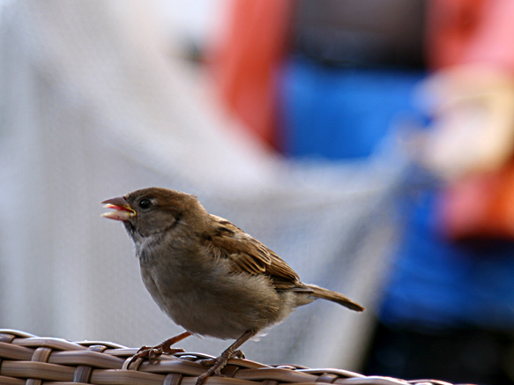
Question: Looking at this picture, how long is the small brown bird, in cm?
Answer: 14.0 centimeters.

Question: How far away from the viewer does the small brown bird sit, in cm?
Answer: 59.5 centimeters.

